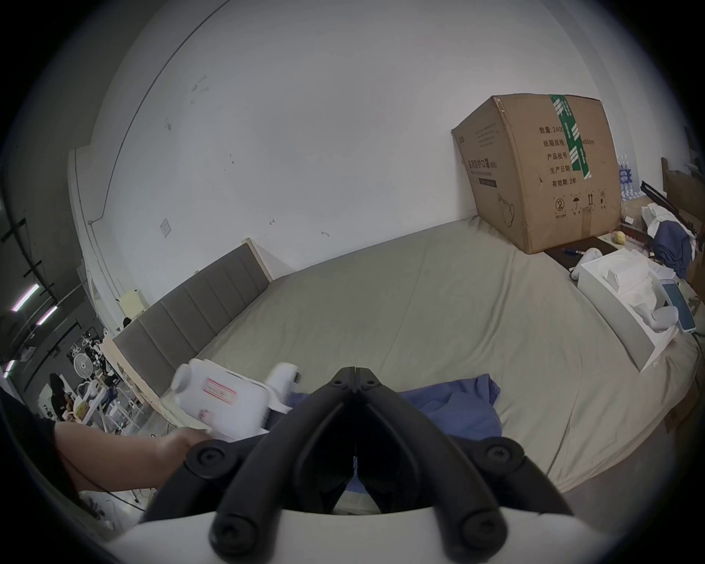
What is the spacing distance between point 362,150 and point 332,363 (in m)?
1.08

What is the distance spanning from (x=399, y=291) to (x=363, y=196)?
2.399 feet

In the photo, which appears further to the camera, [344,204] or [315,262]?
[315,262]

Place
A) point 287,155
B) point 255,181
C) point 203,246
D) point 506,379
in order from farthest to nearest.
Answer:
point 203,246, point 255,181, point 287,155, point 506,379

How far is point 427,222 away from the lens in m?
1.14

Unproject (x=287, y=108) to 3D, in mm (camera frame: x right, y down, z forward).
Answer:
(-399, -1070, 950)

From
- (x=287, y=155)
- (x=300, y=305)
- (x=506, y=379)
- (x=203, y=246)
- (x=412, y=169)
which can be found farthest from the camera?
(x=203, y=246)

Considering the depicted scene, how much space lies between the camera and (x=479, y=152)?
2.116ft

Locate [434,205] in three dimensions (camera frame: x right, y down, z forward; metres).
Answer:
(0.471, -0.436, 1.082)

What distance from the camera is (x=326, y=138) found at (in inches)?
40.14

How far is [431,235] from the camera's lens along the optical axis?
99.9 centimetres

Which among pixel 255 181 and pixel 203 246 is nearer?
pixel 255 181

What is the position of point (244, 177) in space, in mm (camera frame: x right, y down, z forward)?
(-764, -745, 1234)

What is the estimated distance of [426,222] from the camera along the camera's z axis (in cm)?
113.8

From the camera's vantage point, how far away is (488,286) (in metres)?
0.48

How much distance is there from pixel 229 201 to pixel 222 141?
0.48m

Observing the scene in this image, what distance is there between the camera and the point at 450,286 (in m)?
0.56

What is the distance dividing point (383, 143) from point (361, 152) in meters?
0.14

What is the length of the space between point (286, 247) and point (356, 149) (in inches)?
31.82

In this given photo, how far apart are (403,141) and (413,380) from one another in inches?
44.50

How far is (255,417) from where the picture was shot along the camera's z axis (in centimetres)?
16.1

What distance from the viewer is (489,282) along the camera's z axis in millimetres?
495

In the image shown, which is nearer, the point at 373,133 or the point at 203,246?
the point at 373,133
